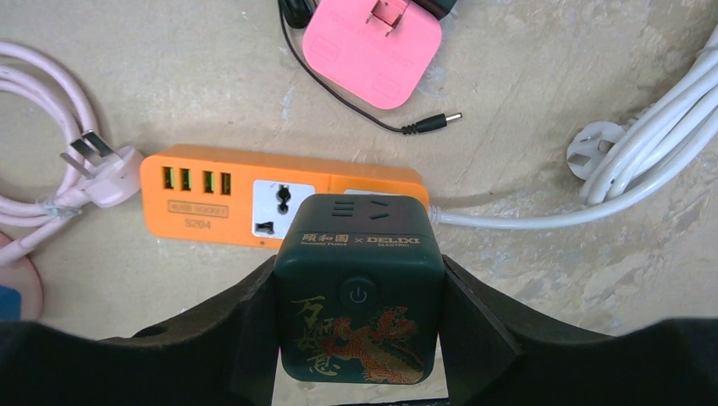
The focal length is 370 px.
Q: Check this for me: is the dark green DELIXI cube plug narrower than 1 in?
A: no
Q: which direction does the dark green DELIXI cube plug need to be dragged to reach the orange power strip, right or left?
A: left
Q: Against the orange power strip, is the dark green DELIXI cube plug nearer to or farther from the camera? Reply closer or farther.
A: closer
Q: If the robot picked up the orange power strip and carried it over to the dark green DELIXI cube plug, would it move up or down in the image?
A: down
